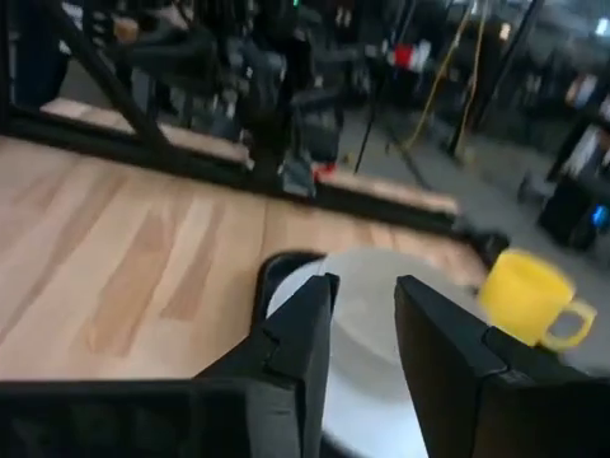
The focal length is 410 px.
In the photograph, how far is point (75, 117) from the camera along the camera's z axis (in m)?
0.652

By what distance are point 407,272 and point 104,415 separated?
0.401 meters

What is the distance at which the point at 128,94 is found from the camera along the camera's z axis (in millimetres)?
564

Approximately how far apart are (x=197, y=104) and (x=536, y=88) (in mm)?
4073

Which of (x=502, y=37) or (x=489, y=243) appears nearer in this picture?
(x=489, y=243)

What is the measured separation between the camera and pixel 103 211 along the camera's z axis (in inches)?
19.18

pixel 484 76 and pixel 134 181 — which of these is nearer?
pixel 134 181

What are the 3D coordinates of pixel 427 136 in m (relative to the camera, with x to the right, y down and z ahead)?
(1.174, -0.879, 3.877)

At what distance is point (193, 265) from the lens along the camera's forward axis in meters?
0.446

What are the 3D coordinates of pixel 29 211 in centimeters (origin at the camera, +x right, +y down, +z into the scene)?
(-28.8, -1.8, 45.3)

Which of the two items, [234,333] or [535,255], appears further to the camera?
[535,255]

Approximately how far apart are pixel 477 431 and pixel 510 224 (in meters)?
3.413

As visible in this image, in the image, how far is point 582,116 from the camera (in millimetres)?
3478

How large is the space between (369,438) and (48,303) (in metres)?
0.281

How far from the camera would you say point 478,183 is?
3.711m

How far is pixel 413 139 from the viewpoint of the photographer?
3863mm

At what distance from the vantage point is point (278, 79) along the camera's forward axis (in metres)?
0.513
